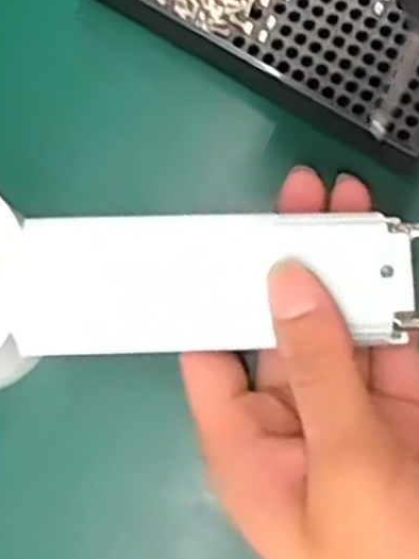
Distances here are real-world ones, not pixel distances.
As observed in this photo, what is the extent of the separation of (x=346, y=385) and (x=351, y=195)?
7.7 cm

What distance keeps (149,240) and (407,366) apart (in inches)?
3.67

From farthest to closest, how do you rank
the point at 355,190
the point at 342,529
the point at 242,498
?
the point at 355,190, the point at 242,498, the point at 342,529

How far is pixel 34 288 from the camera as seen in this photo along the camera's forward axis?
24.7 centimetres

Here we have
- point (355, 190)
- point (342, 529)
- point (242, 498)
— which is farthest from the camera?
point (355, 190)

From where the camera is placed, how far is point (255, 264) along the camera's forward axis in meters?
0.246

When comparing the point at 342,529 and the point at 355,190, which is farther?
the point at 355,190

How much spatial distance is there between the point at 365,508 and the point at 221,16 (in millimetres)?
171

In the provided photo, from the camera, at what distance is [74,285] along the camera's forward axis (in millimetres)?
250

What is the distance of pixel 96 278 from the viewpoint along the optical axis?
0.250m

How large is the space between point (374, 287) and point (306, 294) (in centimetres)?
2.6

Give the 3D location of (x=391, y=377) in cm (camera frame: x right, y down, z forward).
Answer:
(5.9, 3.2, 26.1)

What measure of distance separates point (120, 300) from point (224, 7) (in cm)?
11.1

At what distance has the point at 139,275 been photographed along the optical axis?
0.250 m

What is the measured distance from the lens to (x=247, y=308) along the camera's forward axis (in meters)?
0.247

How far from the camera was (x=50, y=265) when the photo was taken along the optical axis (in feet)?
0.817

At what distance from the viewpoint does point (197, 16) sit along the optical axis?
10.93 inches

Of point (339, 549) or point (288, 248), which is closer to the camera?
point (339, 549)

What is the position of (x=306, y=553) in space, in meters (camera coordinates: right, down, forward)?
(0.025, 0.070, 0.212)

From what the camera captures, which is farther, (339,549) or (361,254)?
(361,254)

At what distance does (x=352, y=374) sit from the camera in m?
0.219

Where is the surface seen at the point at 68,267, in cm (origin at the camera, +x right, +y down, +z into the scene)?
(-4.3, -0.4, 25.0)

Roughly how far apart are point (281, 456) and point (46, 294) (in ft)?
0.278
